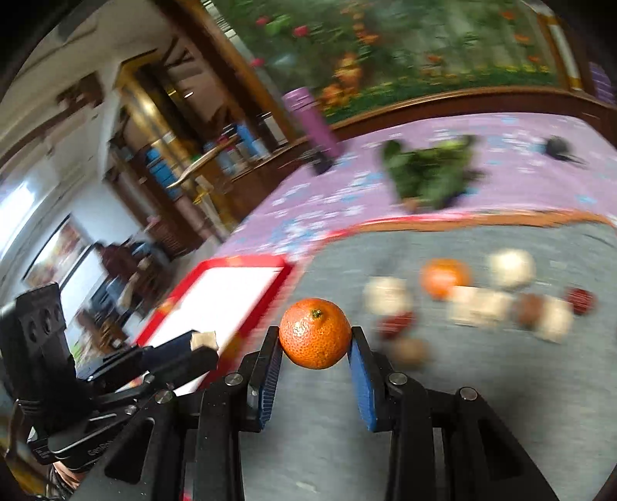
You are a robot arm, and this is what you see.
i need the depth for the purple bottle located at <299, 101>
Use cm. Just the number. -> 48.8
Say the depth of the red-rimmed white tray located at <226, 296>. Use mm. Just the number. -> 351
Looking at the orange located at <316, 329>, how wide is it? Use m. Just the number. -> 0.033
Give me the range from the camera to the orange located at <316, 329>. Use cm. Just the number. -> 9.9
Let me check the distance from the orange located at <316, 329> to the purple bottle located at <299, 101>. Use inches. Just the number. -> 23.8
